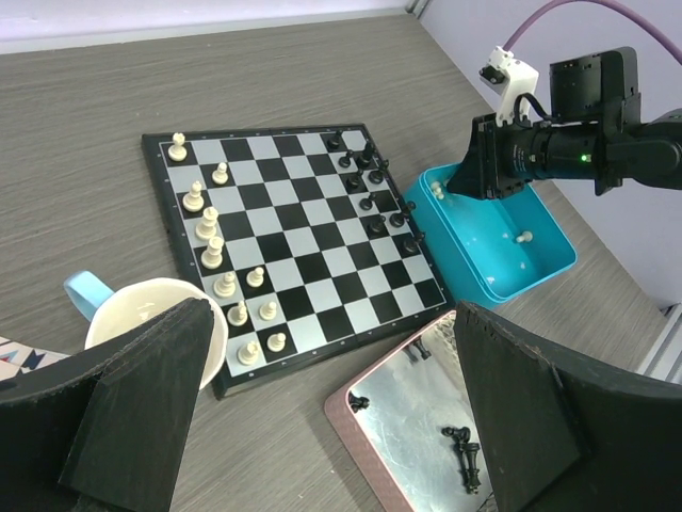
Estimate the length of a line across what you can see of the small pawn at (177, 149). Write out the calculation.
Real size ≈ 2.8 cm
Edge pixels: (177, 133), (177, 161)
Apparent size = 161 - 133 = 28 px
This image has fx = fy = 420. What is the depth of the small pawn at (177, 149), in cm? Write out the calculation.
Depth = focal length × real size / apparent size = 420 × 2.8 / 28 = 42.0 cm
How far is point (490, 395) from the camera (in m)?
0.12
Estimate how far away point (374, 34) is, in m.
0.71
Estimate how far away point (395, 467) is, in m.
0.39
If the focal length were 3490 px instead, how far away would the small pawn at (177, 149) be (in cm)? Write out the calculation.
Depth = focal length × real size / apparent size = 3490 × 2.8 / 28 = 349.0 cm
